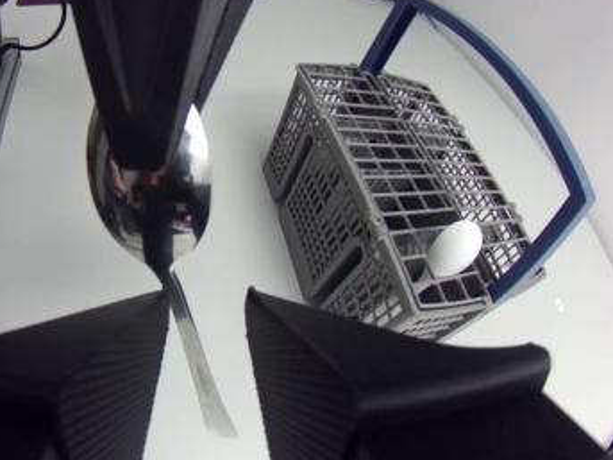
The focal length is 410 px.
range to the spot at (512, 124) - 725 millimeters
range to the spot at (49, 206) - 284 millimeters
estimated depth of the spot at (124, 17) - 52 millimeters
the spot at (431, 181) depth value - 276 millimeters
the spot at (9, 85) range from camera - 317 millimeters
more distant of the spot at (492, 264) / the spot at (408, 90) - the spot at (408, 90)
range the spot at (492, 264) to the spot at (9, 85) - 465 millimeters
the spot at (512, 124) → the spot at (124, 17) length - 825 millimeters
